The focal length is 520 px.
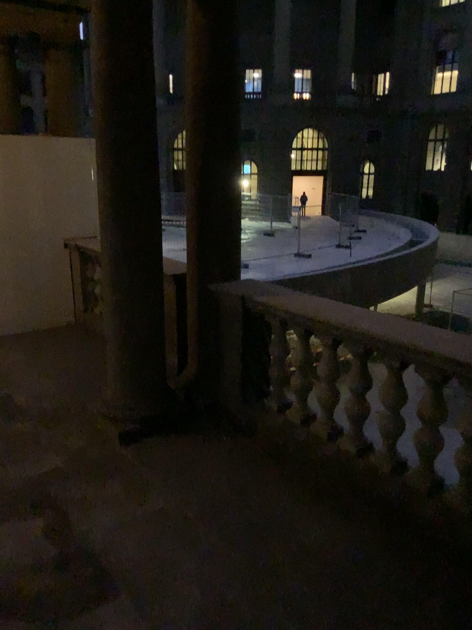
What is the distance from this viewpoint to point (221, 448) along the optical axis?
3.44 metres

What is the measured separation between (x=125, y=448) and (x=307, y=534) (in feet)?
4.48

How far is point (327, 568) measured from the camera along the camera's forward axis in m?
2.40

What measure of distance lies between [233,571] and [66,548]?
0.82 meters

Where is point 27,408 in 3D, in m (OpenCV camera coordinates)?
(-1.59, 0.77, 3.98)

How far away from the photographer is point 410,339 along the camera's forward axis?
2.48 metres

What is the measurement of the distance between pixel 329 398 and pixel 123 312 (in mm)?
1435

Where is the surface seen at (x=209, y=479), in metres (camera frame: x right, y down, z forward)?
(-0.15, 1.02, 3.09)

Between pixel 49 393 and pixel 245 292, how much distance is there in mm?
1911

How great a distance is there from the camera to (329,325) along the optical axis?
2.91m

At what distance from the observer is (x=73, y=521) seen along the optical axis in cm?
271

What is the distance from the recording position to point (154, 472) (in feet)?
10.4

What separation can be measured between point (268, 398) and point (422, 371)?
1.26m

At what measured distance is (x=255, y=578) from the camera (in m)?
2.35

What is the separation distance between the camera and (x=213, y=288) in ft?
12.4

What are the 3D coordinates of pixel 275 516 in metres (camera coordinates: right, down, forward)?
(0.21, 1.10, 2.76)

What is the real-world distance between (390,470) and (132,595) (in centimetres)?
144

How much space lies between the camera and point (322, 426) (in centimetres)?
314
